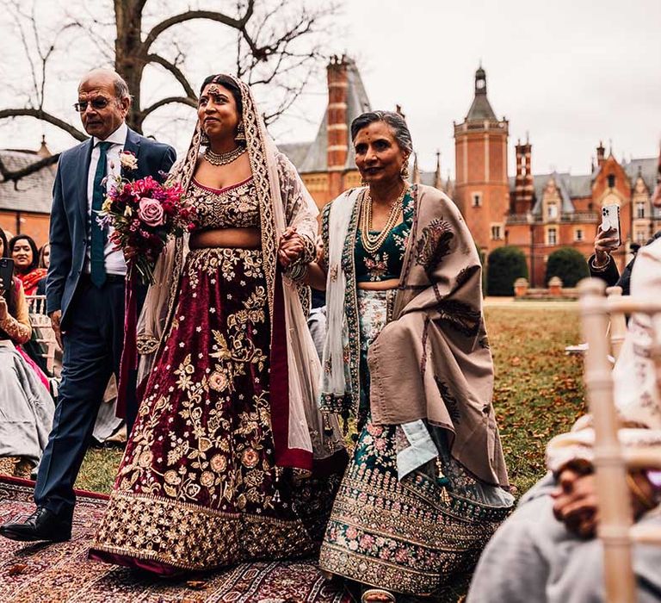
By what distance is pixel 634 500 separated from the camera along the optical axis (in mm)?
1822

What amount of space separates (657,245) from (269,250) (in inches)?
91.3

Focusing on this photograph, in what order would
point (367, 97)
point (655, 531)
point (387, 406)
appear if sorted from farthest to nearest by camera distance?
point (367, 97) → point (387, 406) → point (655, 531)

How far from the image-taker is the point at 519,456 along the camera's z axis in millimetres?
6625

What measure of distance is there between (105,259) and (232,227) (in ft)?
2.58

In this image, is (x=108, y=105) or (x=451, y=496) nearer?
(x=451, y=496)

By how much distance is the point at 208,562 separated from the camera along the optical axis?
3668 mm

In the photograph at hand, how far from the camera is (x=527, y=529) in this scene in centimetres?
194

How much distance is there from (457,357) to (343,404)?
0.61m

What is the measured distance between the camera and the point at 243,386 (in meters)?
4.03

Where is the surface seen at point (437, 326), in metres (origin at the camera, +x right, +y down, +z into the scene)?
(0.50, 0.12, 3.69)

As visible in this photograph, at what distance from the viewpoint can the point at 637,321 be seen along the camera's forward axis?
6.71 feet

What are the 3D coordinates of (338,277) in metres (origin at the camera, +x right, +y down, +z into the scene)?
(0.04, -0.12, 3.89)

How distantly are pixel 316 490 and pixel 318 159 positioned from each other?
202 feet

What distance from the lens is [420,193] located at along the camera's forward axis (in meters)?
3.88

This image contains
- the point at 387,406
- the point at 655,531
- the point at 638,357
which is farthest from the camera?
the point at 387,406

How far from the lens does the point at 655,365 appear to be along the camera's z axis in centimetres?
196

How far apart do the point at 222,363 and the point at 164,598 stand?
113 centimetres

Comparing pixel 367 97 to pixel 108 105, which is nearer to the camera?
pixel 108 105

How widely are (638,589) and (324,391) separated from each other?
7.73 feet

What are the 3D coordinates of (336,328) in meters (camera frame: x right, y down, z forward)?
(0.03, 0.13, 3.87)

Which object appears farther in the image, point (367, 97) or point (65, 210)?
point (367, 97)

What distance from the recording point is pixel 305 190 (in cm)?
454
